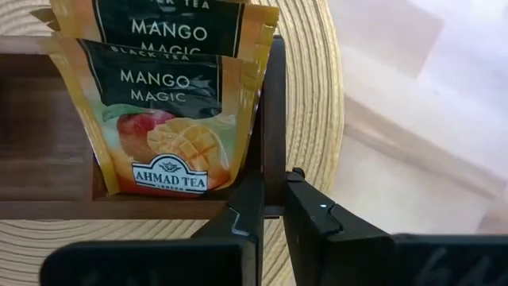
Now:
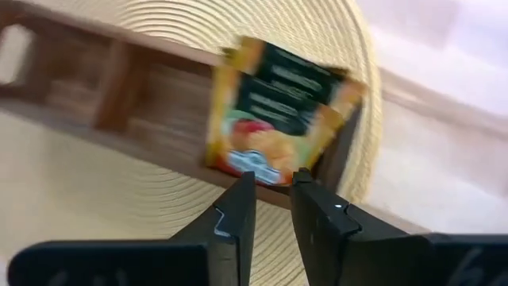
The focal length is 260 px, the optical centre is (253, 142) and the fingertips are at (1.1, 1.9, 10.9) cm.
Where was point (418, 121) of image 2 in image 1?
[381, 163]
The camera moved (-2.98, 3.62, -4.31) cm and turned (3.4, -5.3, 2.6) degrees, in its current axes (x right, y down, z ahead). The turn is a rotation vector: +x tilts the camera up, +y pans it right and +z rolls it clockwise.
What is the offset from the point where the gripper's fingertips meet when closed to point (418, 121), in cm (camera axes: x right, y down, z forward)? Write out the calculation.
Match in image 1: (381, 163)
Lens distortion: small
With the camera's turn undone = (381, 163) rotated by (-3.4, 5.3, -2.6) degrees = (415, 173)
Parallax in y = 173 - 121 = 52 px
Pixels from centre = 173 - 142 = 31 px
Depth = (focal length * move down - pixels from centre * move ahead) / parallax = (260 * 3.62 - 31 * (-4.31)) / 52 = (941.2 - (-133.61)) / 52 = 1074.81 / 52 = 20.7 cm
Right of the camera ~ 13.3 cm
Down from the camera ~ -1.7 cm
From the fingertips = (right, down, depth) - fingertips = (13.3, -1.7, 20.7) - (1.1, 1.9, 10.9) = (12.2, -3.6, 9.8) cm
Between the fingers? no
